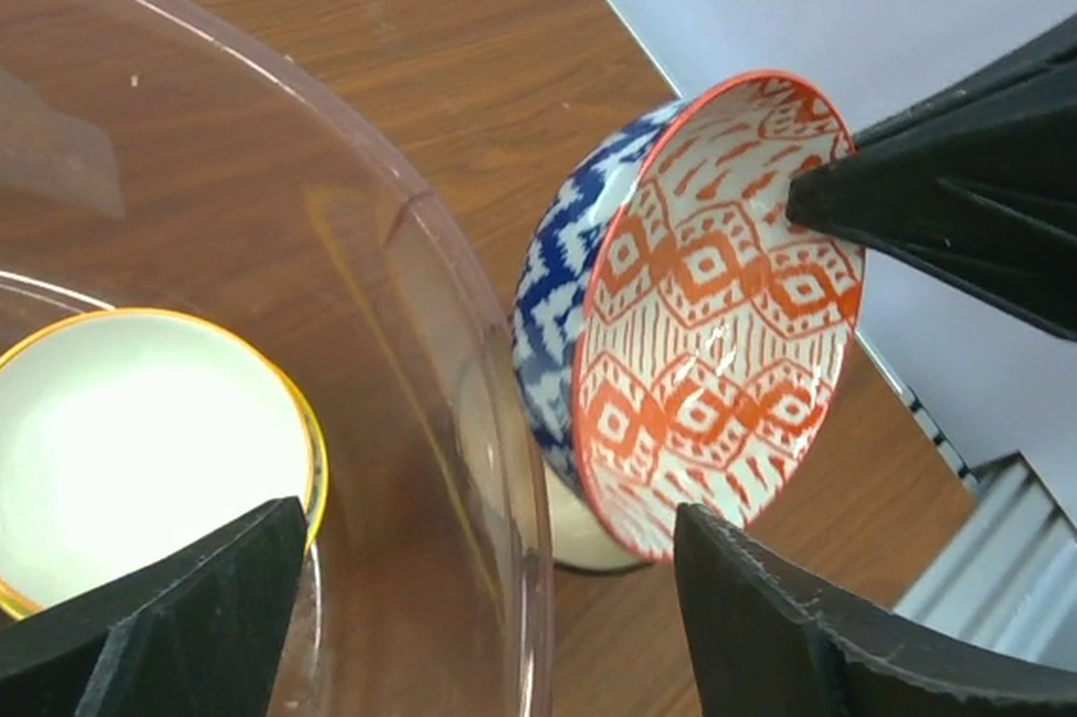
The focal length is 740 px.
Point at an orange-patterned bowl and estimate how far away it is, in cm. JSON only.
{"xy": [723, 306], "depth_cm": 21.2}
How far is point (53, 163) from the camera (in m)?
0.281
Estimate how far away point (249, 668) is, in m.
0.125
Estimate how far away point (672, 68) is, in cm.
61.4
